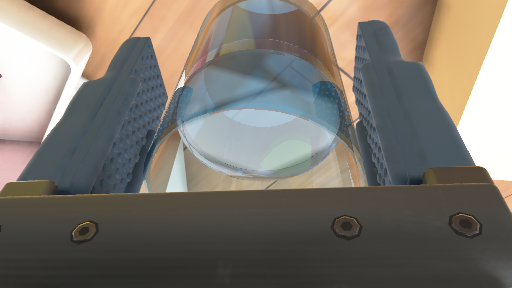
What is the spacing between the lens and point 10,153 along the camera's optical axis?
0.430 metres

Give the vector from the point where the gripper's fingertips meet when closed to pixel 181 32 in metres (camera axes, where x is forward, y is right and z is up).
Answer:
(0.227, -0.071, 0.076)

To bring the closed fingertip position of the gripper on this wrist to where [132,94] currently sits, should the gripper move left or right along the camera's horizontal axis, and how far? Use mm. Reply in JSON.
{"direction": "left", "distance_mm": 37}

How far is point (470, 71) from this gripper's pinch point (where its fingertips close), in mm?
181

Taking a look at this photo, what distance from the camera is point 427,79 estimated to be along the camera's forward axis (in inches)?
4.18

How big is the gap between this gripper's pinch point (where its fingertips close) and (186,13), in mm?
241

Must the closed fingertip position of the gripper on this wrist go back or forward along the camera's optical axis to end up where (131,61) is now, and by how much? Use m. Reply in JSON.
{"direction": "back", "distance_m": 0.019}

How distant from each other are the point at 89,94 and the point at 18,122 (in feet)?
1.230

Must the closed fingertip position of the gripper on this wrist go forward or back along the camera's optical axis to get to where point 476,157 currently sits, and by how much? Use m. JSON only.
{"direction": "forward", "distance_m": 0.145}

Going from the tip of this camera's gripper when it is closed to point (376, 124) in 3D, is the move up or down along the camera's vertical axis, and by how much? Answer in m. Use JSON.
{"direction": "down", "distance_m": 0.026}

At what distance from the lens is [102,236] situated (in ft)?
0.214

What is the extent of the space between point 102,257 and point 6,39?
1.246 feet

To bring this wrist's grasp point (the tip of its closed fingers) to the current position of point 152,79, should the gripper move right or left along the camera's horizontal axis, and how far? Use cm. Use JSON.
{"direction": "left", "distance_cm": 3.7}

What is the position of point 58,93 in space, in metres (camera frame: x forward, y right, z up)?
(0.400, -0.200, 0.051)

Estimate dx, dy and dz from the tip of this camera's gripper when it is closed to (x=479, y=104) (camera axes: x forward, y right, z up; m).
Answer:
(0.113, 0.149, -0.005)

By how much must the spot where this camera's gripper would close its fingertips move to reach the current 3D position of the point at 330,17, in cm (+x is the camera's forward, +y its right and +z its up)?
(21.0, 6.8, 8.5)

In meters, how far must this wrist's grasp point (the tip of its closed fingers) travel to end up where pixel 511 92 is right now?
0.194

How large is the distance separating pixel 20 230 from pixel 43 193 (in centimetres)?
2.0

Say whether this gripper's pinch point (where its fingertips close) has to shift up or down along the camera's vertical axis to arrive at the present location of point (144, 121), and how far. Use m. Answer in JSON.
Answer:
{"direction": "down", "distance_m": 0.023}

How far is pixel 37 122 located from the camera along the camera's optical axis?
427mm
